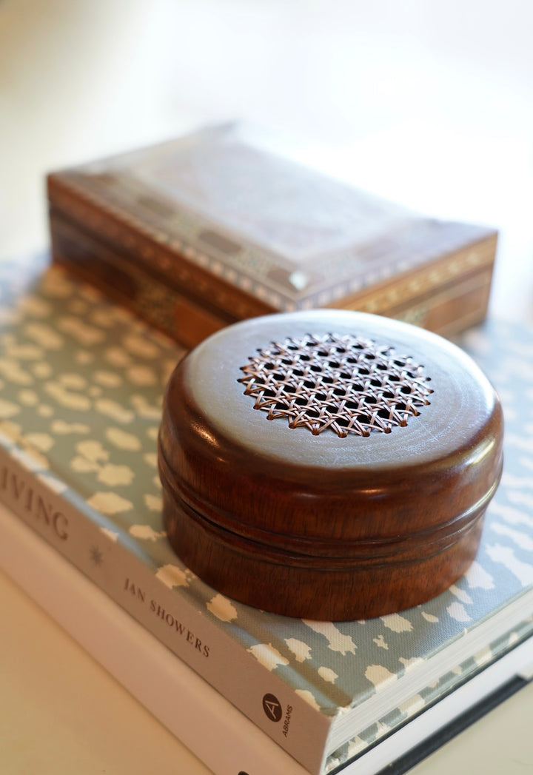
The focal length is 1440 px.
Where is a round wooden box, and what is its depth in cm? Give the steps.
Location: (329, 463)
Endpoints: (159, 461), (500, 465)
Size in pixels = √((500 - 159)² + (465 - 461)²) = 341 px
Actual size ≈ 12.0 cm
Distance from the camera = focal length · actual size / size in pixels = 1440 · 12.0 / 341 = 50.7 cm
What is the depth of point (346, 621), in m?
0.514
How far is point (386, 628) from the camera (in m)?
0.512
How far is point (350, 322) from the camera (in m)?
0.568
